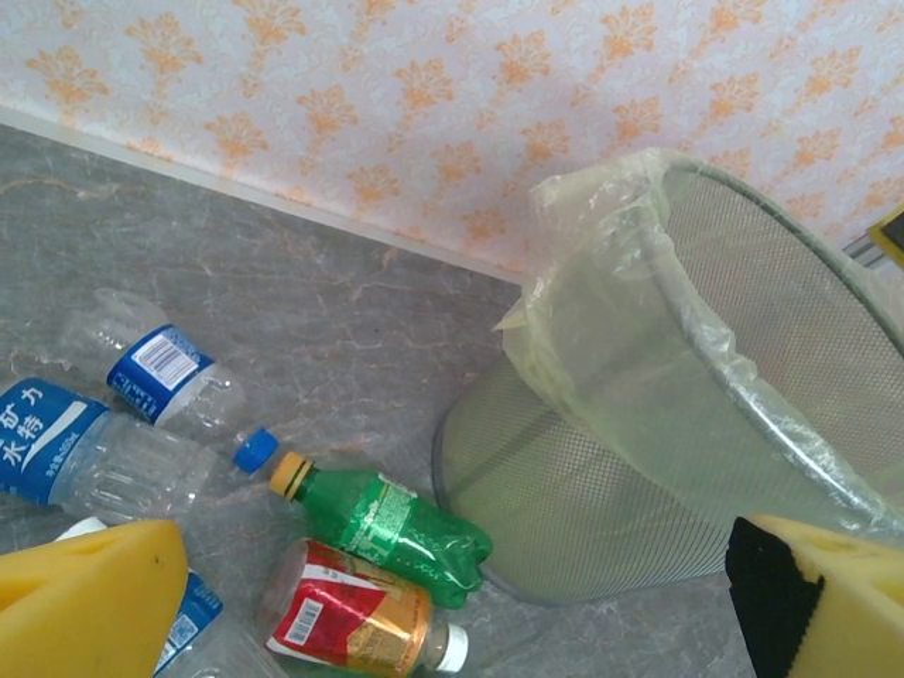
1. In the photo, does the red-labelled bottle seen at x=353, y=615 need to be moved right or left to come in line with the stationary gripper?
right
2. The green bottle seen at x=382, y=523 must be brought in line with the gripper. Does it move left or right in the image?
right
